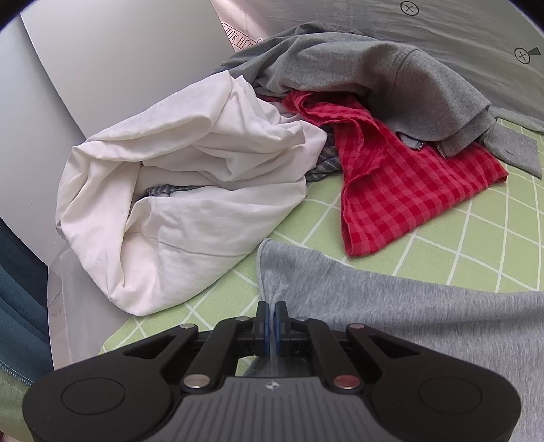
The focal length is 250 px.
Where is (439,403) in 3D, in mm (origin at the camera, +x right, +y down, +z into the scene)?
(42, 38, 44)

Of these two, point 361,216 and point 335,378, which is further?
point 361,216

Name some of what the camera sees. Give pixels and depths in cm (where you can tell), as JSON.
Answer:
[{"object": "light grey garment", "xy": [408, 306]}, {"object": "green checked sheet", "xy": [476, 245], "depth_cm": 14.3}]

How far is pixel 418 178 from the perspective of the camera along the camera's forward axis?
18.5cm

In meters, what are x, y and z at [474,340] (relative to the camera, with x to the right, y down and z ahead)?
(0.115, 0.052, 0.103)

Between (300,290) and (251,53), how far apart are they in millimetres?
414

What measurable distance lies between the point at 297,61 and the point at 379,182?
7.01 inches

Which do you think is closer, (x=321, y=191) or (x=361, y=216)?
(x=361, y=216)

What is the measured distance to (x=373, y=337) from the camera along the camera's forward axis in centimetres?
8.7

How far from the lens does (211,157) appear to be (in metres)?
0.223

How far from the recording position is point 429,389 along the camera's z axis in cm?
5.0

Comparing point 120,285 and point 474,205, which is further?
point 120,285

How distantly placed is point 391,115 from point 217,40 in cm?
44.6

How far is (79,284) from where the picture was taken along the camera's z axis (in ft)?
0.906

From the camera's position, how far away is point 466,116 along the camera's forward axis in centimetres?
14.7

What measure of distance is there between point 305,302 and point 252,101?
180 mm

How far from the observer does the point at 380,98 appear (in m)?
0.238

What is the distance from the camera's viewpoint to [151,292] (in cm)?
20.4
